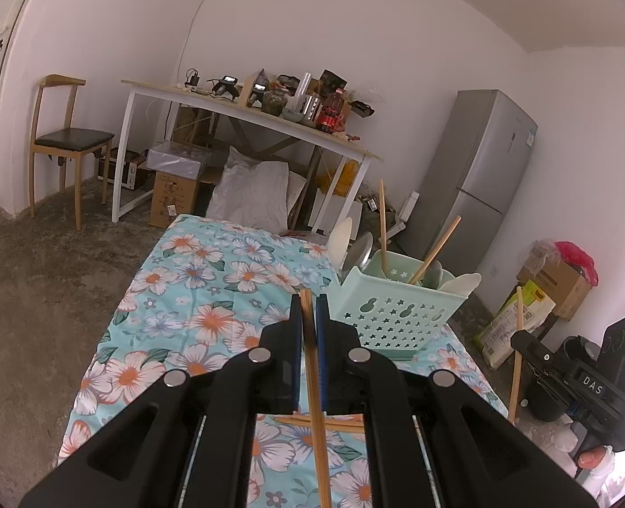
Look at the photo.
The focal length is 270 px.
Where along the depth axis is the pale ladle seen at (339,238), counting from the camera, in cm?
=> 29.8 centimeters.
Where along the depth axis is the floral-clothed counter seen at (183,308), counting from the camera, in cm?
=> 30.1 centimeters.
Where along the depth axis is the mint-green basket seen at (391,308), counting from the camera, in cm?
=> 31.0 centimeters.
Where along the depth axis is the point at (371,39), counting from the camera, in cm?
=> 176.5 centimeters.
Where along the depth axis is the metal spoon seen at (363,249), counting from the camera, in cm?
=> 28.9 centimeters.
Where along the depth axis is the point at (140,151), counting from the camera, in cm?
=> 191.1 centimeters.
